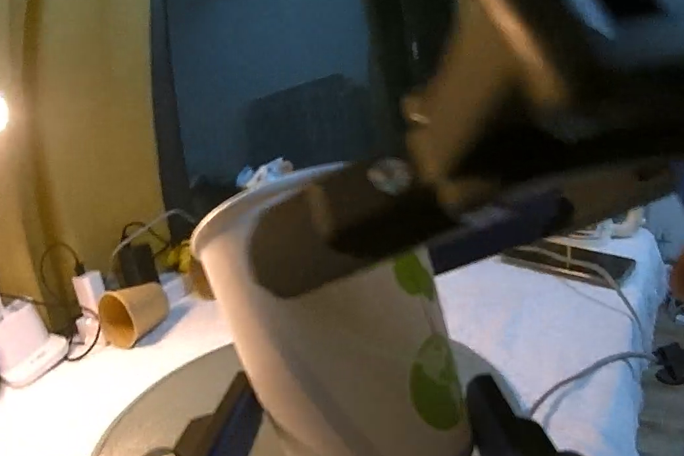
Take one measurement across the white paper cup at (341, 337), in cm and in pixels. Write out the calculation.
Physical size ≈ 5.2 cm
Edges: (249, 379), (436, 296)
Apparent size = √((436 - 249)² + (379 - 296)²) = 205 px
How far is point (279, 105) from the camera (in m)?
0.86
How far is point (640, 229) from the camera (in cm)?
50.2
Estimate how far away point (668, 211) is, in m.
1.55
